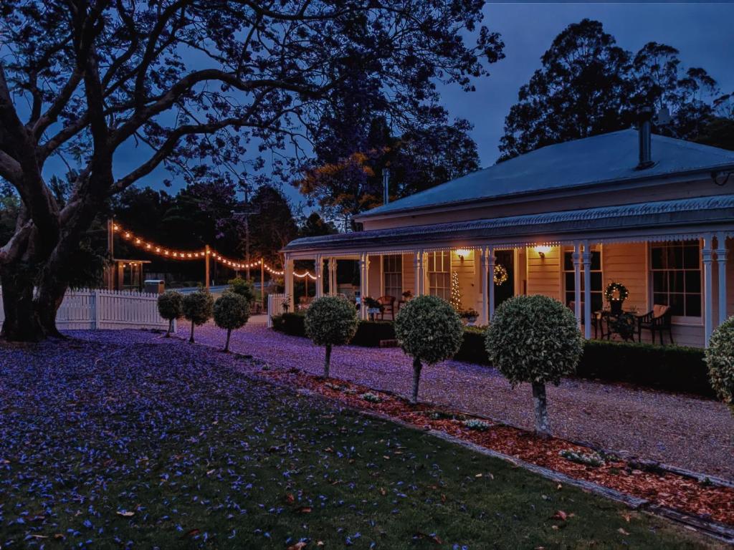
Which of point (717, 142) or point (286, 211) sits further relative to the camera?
point (286, 211)

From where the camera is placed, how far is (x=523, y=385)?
952 centimetres

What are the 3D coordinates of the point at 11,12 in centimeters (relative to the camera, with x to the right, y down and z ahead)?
(-662, -489, 964)

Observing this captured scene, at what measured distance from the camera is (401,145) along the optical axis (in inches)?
435

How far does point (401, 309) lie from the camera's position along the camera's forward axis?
7949 mm

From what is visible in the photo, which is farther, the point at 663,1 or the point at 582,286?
the point at 663,1

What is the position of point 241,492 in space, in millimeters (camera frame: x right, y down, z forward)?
(-990, 1722, 4098)

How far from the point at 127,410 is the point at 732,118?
36782 millimetres

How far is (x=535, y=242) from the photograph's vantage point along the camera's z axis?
12578 millimetres

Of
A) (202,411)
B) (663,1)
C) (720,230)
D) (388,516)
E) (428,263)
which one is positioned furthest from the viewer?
(663,1)

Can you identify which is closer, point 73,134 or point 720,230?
point 720,230

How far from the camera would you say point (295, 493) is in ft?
13.5

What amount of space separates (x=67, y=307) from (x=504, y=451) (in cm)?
1600

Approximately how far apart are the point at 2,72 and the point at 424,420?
9.84m

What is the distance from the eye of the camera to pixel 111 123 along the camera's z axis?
13.0 m

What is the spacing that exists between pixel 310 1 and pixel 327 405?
737cm

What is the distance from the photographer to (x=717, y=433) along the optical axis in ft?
22.0

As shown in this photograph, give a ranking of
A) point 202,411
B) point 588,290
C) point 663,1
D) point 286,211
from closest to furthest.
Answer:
point 202,411
point 588,290
point 663,1
point 286,211

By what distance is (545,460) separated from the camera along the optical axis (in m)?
5.19

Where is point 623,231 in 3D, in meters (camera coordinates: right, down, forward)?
(5.43, -0.92, 10.95)

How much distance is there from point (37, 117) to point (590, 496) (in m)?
14.1

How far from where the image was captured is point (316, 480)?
437 centimetres

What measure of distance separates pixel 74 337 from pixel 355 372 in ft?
25.4
